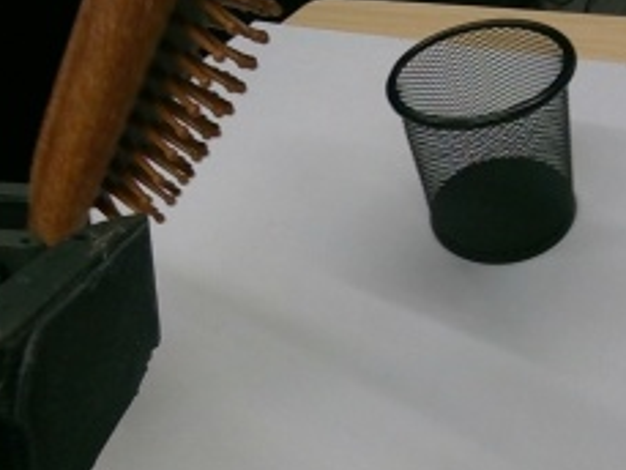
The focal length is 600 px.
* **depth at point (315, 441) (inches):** 11.0
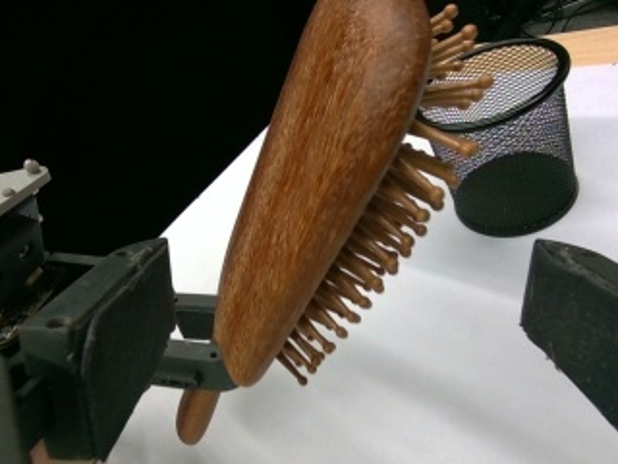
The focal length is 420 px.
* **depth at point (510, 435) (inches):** 8.1
